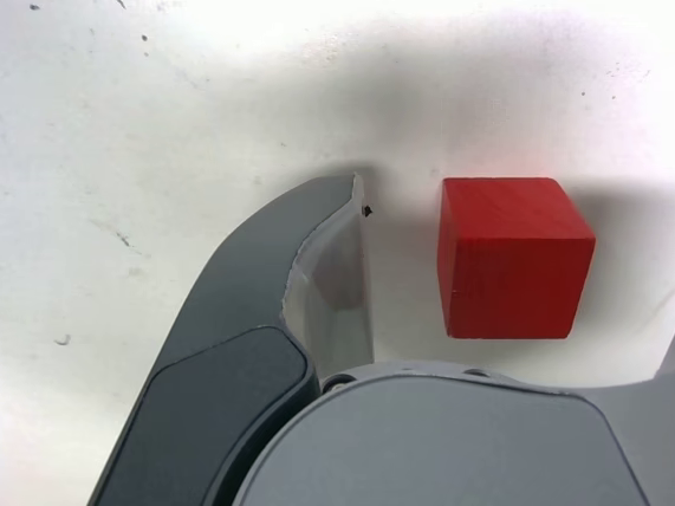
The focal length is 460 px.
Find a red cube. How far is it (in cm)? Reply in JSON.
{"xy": [516, 240], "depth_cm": 13.2}
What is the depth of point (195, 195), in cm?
17.4
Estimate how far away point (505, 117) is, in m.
0.153
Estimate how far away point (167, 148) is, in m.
0.164
